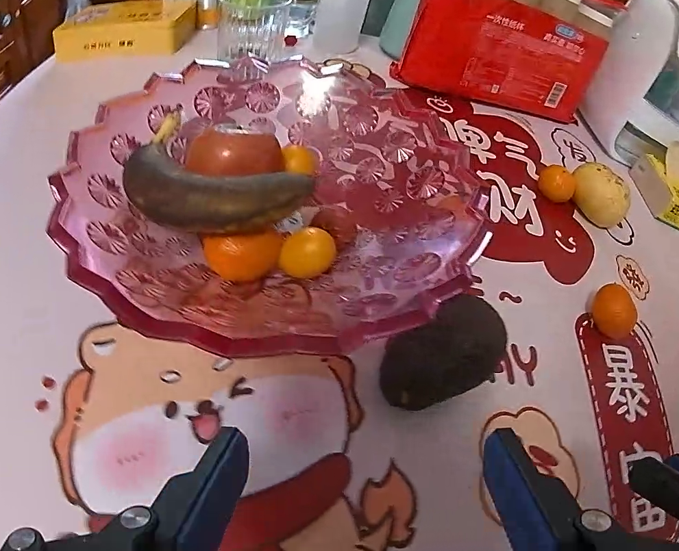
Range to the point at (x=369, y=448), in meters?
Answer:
Around 0.219 m.
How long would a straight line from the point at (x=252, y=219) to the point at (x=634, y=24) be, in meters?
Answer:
Close to 0.604 m.
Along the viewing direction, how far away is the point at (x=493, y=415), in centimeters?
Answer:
Roughly 24.4 cm.
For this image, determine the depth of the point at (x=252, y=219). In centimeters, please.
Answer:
22.3 cm or so.
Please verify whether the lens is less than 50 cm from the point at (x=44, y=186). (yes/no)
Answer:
yes
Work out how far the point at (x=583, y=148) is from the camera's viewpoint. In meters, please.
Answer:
0.514 m, roughly.
